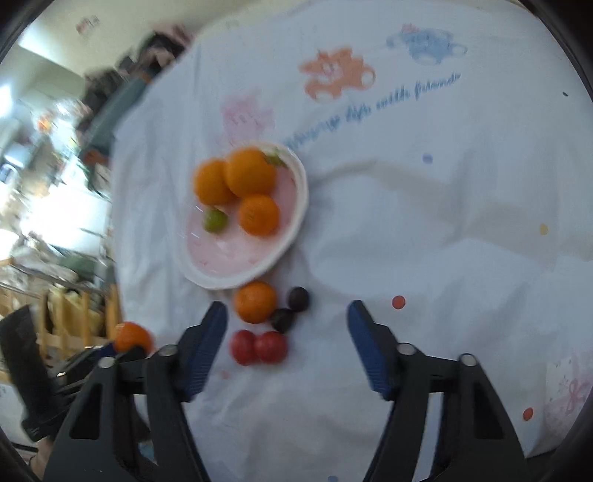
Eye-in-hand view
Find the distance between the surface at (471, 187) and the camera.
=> about 0.146 m
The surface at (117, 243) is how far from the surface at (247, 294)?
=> about 0.405 m
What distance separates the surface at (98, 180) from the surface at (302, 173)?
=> about 0.904 m
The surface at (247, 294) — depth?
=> about 0.215 m
